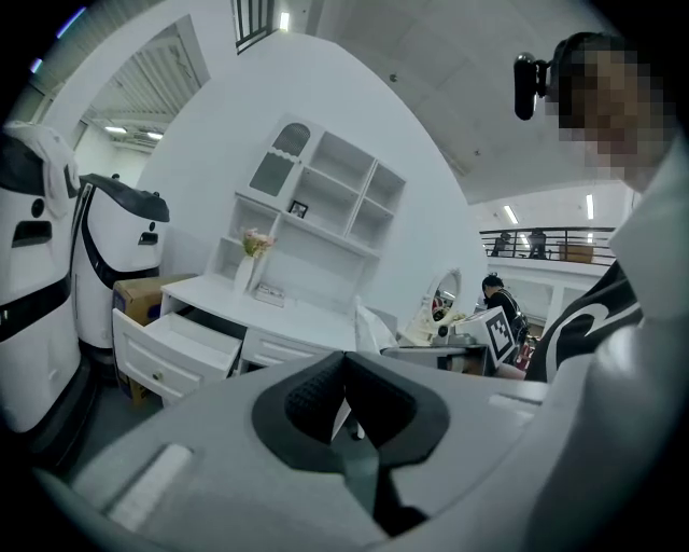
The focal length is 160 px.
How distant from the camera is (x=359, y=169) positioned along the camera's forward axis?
48.06 inches

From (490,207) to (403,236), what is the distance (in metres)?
5.763

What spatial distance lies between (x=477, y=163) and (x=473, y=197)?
4.159 ft

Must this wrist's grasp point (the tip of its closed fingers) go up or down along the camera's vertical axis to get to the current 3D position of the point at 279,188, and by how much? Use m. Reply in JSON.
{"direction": "up", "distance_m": 0.566}

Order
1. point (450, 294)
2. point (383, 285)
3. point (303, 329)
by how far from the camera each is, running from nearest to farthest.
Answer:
point (303, 329) < point (383, 285) < point (450, 294)

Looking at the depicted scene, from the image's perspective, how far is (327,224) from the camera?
1233 mm

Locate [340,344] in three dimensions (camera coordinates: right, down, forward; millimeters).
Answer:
(-20, 342, 748)

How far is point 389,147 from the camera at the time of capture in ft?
4.391

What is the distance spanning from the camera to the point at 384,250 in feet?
3.715

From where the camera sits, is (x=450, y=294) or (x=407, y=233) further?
(x=450, y=294)

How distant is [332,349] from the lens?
0.687m

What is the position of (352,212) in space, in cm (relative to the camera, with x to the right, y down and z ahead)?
(5.2, -40.5, 103.9)

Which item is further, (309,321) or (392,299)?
(392,299)

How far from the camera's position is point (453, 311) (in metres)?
1.842

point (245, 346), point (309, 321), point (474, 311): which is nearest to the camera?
point (245, 346)

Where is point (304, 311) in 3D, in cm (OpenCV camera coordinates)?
(-26.6, 24.4, 103.0)

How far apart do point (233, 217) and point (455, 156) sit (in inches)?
239.63

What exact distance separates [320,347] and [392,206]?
1.113 m

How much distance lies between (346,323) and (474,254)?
6.715 feet

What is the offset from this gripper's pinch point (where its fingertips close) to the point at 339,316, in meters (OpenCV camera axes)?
(-0.048, 0.275, 1.113)

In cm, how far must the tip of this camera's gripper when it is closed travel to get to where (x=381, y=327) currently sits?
7.9

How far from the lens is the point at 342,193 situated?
110.9 centimetres

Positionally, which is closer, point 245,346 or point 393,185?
point 245,346

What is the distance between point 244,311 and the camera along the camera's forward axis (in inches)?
25.68

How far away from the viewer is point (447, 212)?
1.650 m

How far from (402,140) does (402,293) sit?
1.612m

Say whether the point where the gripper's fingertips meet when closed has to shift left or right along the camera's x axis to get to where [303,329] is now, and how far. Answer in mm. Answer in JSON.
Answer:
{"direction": "left", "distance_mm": 210}
